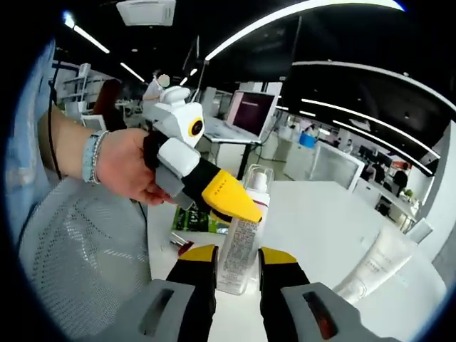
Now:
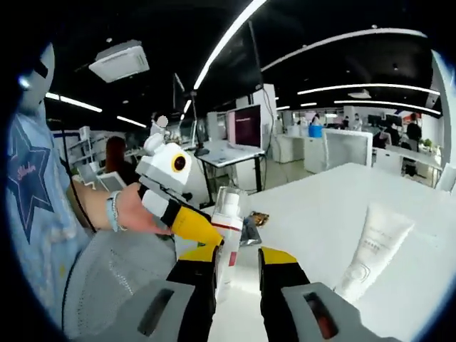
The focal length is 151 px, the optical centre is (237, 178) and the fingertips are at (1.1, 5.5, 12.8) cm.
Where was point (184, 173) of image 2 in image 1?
[195, 139]
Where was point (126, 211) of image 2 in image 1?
[108, 159]
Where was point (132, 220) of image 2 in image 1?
[111, 173]
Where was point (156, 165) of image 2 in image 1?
[177, 117]
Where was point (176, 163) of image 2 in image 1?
[194, 126]
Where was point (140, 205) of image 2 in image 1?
[130, 156]
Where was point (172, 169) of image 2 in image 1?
[187, 131]
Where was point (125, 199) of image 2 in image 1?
[113, 143]
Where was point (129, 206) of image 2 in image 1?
[114, 154]
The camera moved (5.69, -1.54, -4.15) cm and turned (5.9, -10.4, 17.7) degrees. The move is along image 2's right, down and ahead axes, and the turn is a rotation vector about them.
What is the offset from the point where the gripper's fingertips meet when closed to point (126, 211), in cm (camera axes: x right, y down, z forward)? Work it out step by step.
Match in image 1: (108, 159)
Lens distortion: too large to triangulate
Depth by eye ≈ 17.1 cm
Right of the camera ≈ -16.1 cm
Down from the camera ≈ 4.7 cm
Offset = (right, down, depth) - fingertips = (-16.1, 4.7, 17.1) - (1.1, 5.5, 12.8) = (-17.2, -0.8, 4.3) cm
Would the fingertips close on that exact spot? no
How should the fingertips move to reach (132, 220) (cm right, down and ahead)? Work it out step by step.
Match in image 1: (111, 173)
Lens distortion: too large to triangulate
Depth by eye ≈ 17.7 cm
Right of the camera ≈ -15.4 cm
Down from the camera ≈ 6.2 cm
Offset = (right, down, depth) - fingertips = (-15.4, 6.2, 17.7) - (1.1, 5.5, 12.8) = (-16.5, 0.7, 4.9) cm
Would the fingertips close on that exact spot? no
